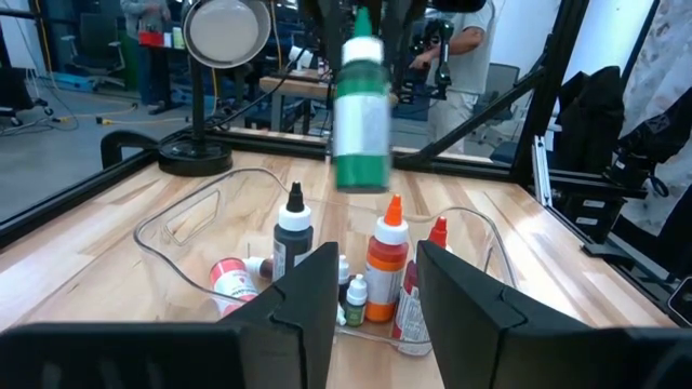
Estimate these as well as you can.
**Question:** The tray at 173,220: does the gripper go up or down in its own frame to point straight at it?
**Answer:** down

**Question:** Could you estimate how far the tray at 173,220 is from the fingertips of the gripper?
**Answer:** 16.6 inches

